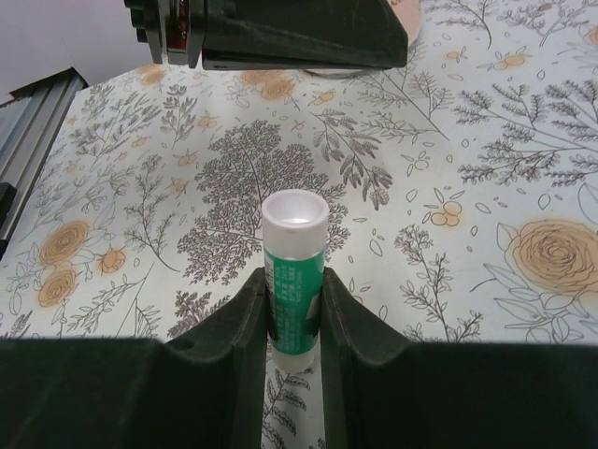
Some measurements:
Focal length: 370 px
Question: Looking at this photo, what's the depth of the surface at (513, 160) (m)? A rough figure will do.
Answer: 0.20

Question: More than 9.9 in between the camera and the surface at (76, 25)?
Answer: yes

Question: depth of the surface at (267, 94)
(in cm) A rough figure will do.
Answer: 31

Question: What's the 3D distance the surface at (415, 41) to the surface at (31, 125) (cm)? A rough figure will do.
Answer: 42

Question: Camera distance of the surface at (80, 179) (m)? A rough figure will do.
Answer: 0.31

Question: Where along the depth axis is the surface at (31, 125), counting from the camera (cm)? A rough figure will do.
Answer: 41

